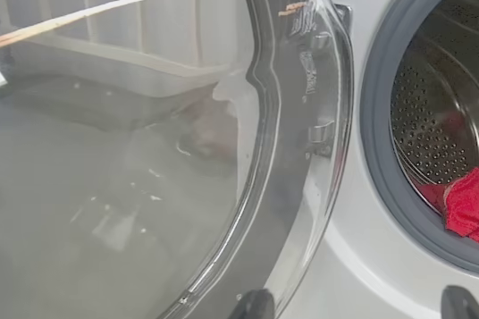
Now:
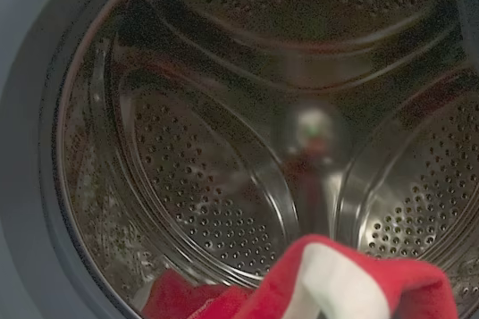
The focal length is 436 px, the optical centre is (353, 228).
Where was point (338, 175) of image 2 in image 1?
out of view
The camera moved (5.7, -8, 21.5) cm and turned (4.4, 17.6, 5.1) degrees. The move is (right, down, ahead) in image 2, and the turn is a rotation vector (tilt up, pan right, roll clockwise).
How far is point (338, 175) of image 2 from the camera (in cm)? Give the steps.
Match in image 1: out of view, so can't triangulate
Estimated depth: about 50.5 cm
